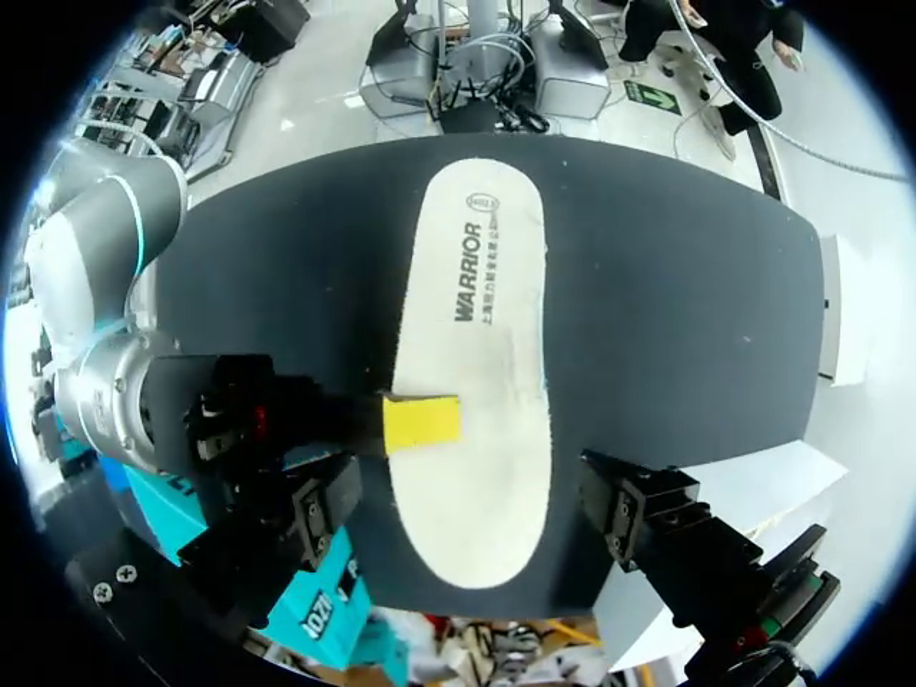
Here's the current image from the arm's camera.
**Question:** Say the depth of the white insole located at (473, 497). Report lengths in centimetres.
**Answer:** Approx. 14.5 cm

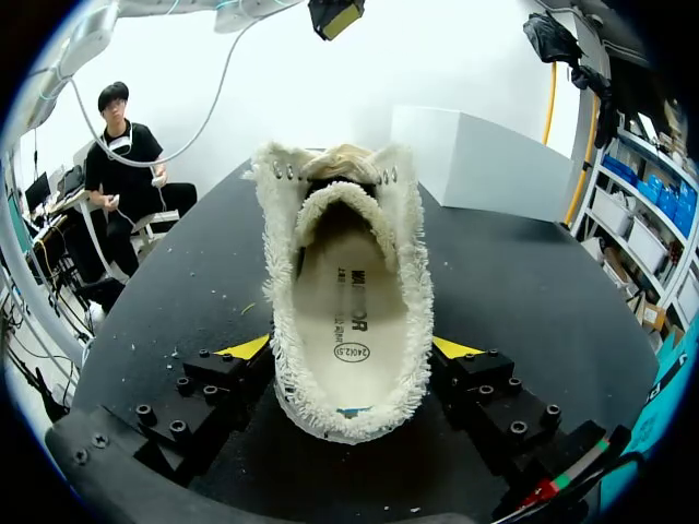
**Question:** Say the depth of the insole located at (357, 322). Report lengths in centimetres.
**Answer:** Approx. 11.8 cm

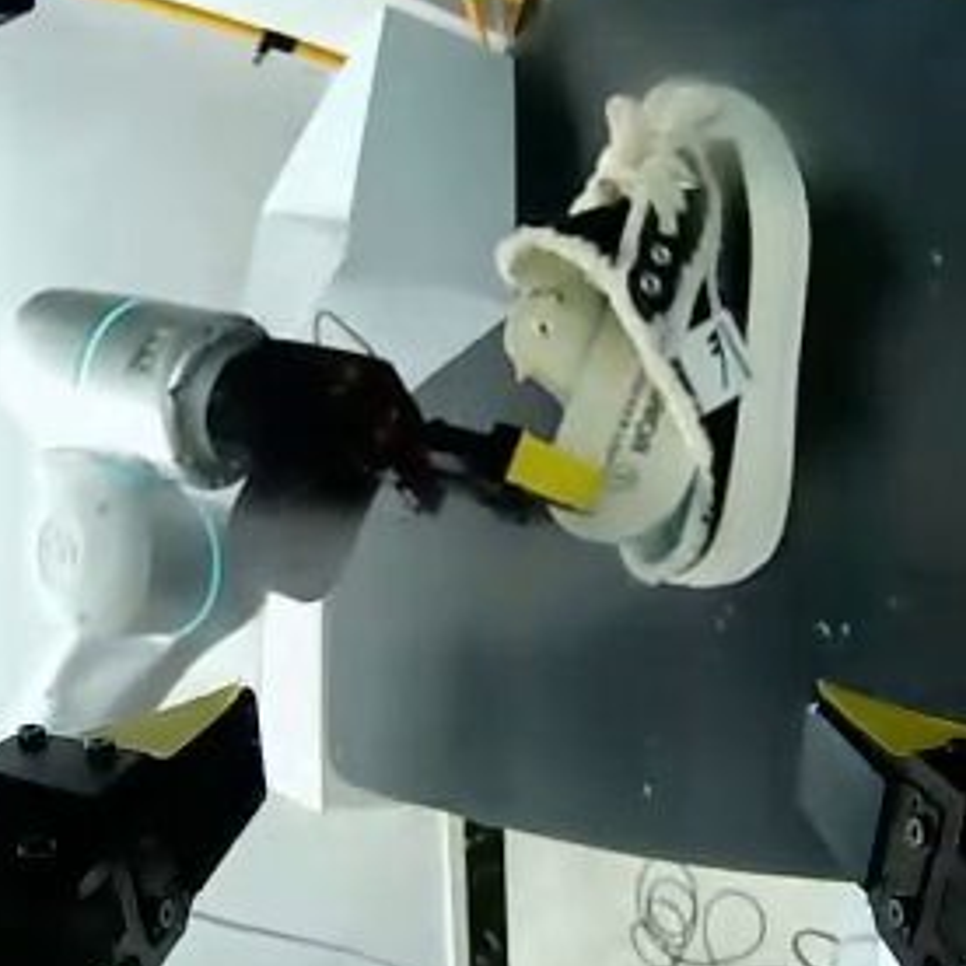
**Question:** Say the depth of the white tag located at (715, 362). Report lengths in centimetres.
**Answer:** Approx. 30.3 cm

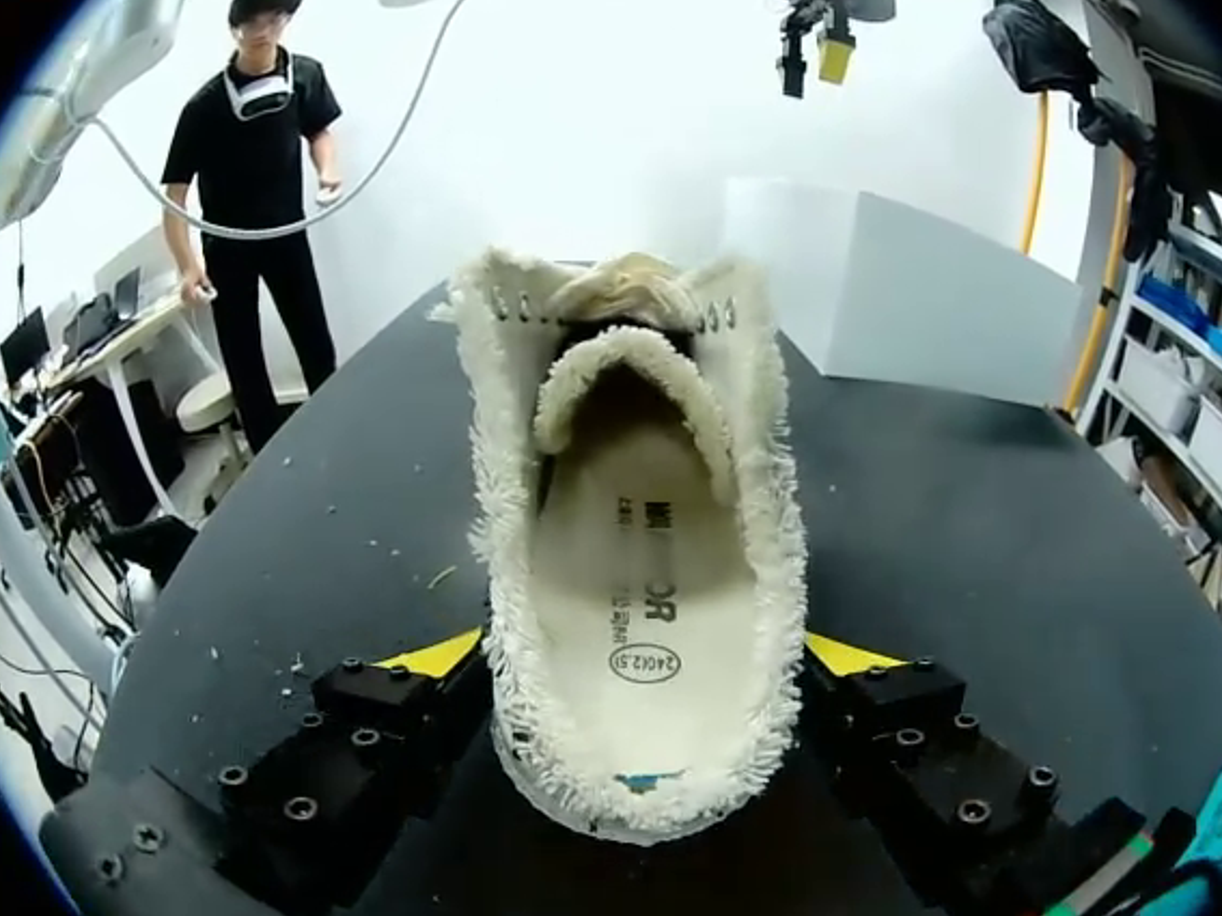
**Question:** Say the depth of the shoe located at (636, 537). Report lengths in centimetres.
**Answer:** Approx. 13.4 cm

